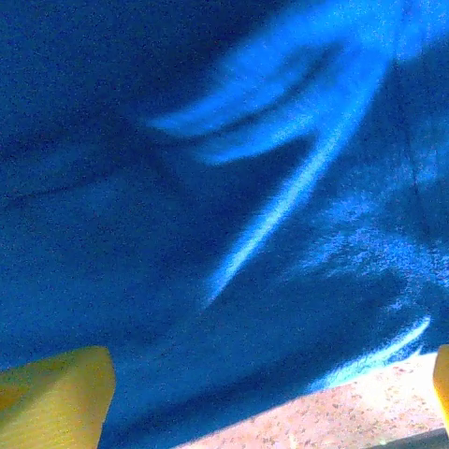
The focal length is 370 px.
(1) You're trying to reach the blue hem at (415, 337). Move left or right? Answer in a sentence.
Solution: To line up with the blue hem at (415, 337), the gripper must shift right.
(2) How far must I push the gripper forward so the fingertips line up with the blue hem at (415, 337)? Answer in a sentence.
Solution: In the pointing direction, the distance still to close between the jaws and the blue hem at (415, 337) is 1.8in.
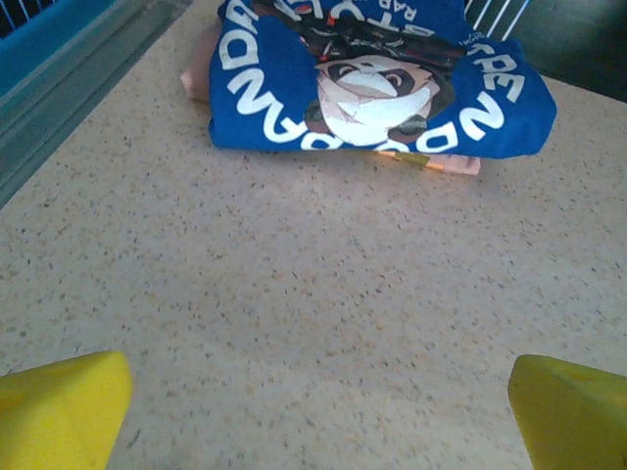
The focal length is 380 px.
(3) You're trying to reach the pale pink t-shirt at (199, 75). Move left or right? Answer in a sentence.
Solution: To line up with the pale pink t-shirt at (199, 75), the gripper must shift left.
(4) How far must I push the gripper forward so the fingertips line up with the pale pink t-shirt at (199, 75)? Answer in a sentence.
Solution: In the pointing direction, the distance still to close between the jaws and the pale pink t-shirt at (199, 75) is 9.4in.
